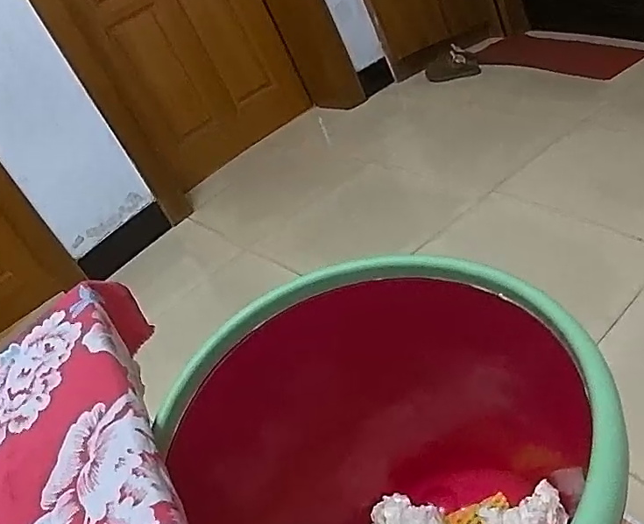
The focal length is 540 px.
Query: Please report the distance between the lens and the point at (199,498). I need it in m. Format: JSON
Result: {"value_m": 0.291}
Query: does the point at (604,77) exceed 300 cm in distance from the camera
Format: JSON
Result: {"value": false}
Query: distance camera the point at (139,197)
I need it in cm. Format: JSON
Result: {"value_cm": 183.6}
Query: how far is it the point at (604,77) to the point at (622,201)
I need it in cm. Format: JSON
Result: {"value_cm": 89.2}
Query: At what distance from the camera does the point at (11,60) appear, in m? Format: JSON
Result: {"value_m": 1.437}
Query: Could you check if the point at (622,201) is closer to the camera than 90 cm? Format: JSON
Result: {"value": false}
